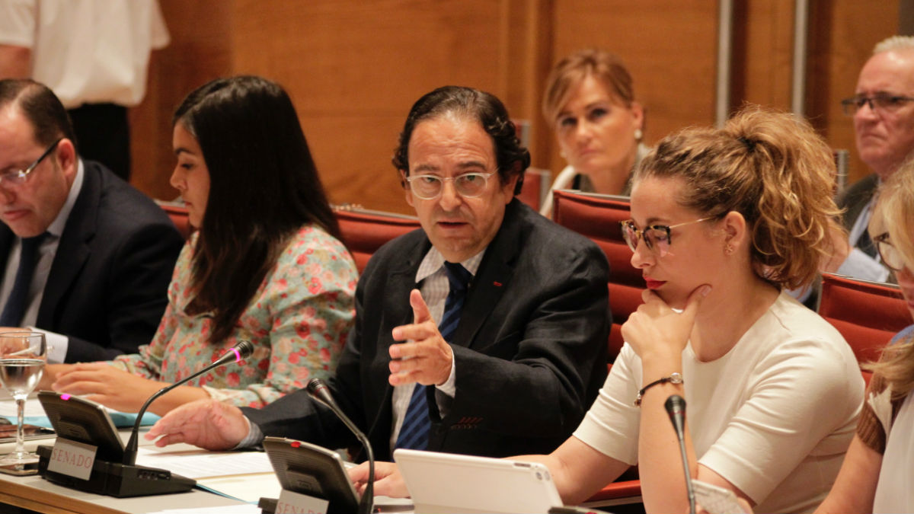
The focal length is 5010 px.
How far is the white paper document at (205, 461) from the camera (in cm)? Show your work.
Opposite edges: (137, 462), (272, 467)
True size across the line of sight ≈ 15.3 cm
Size in the image = sqrt((272 - 137)^2 + (467 - 462)^2) = 135 px
Distance = focal length * true size / size in the image = 5010 * 15.3 / 135 = 567.8 cm
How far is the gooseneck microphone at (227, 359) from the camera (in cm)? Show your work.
Opposite edges: (123, 459), (249, 341)
True size across the line of sight ≈ 19.3 cm
Size in the image = sqrt((249 - 123)^2 + (459 - 341)^2) = 173 px
Distance = focal length * true size / size in the image = 5010 * 19.3 / 173 = 558.9 cm
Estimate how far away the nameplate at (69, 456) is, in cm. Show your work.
Opposite edges: (50, 454), (93, 464)
True size across the line of sight ≈ 4.9 cm
Size in the image = sqrt((93 - 50)^2 + (464 - 454)^2) = 44 px
Distance = focal length * true size / size in the image = 5010 * 4.9 / 44 = 557.9 cm
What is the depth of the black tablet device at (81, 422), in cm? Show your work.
Opposite edges: (39, 399), (124, 444)
True size across the line of sight ≈ 10.8 cm
Size in the image = sqrt((124 - 39)^2 + (444 - 399)^2) = 96 px
Distance = focal length * true size / size in the image = 5010 * 10.8 / 96 = 563.6 cm
